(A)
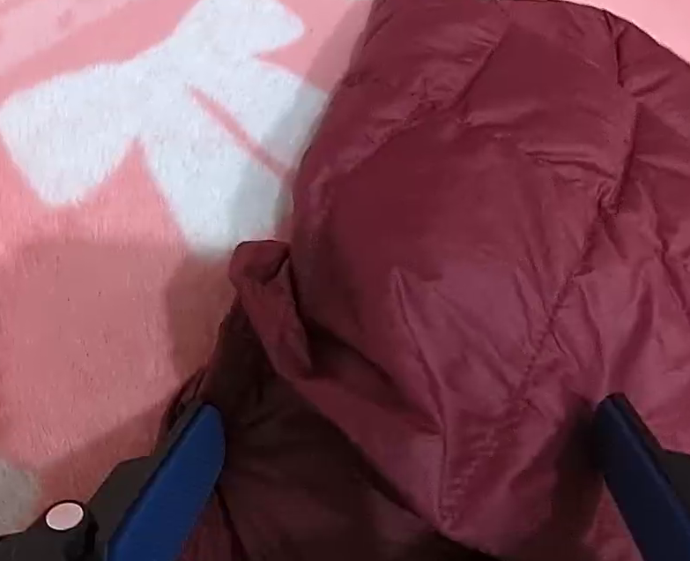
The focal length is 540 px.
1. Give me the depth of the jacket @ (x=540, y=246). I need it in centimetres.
About 12.3 cm
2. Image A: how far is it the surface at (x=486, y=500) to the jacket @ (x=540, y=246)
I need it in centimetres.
About 6.0 cm
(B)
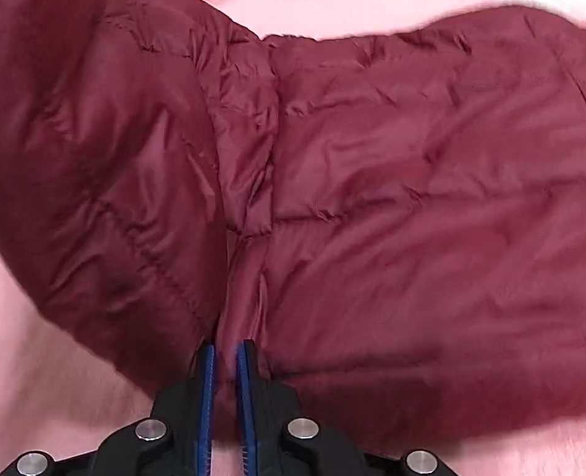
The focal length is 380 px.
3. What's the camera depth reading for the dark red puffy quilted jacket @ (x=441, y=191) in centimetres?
About 14.9 cm
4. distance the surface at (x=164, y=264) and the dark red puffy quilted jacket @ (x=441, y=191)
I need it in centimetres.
About 11.1 cm
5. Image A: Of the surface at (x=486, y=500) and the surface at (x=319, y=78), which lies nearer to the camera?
The surface at (x=486, y=500)
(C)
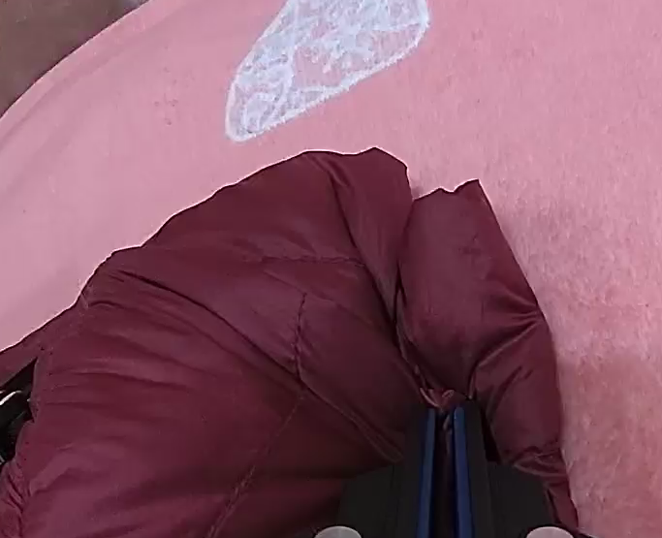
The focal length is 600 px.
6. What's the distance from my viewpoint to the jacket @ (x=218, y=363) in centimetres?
About 11.8 cm
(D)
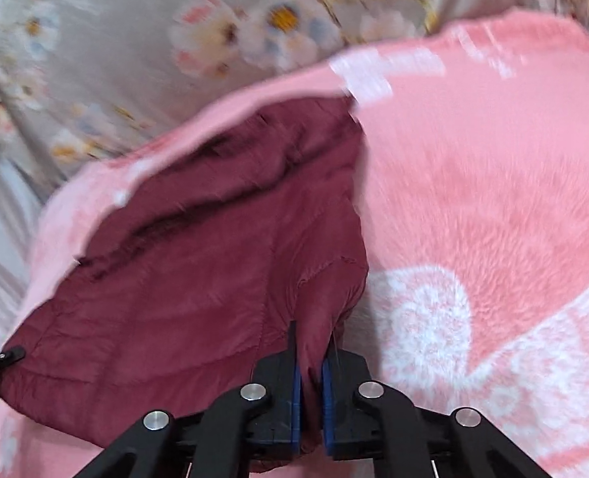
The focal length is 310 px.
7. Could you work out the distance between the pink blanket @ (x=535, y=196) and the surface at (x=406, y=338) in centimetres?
About 16.3 cm
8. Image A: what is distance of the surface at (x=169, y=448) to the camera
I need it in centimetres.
About 9.4 cm
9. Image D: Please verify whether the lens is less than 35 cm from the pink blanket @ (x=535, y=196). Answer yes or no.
Yes
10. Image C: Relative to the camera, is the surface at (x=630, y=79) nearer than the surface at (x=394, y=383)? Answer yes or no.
No
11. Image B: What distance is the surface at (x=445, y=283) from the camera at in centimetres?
About 11.6 cm
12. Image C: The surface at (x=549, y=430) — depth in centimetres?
About 10.5 cm
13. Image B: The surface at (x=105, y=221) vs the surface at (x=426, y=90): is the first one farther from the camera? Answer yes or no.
No
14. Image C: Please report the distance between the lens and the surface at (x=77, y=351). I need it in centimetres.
About 12.9 cm
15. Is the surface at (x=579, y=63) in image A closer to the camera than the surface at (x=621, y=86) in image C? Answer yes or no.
No
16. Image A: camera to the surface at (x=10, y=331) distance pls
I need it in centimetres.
About 11.2 cm
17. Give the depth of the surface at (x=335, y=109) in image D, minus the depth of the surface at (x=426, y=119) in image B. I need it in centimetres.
21.9 cm
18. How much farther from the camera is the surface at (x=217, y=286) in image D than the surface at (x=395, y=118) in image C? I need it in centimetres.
5.8 cm
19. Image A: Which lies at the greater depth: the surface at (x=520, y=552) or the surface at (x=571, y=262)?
The surface at (x=571, y=262)
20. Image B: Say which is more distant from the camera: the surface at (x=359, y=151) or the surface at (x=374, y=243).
The surface at (x=359, y=151)
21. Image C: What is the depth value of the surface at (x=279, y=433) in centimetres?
About 10.9 cm
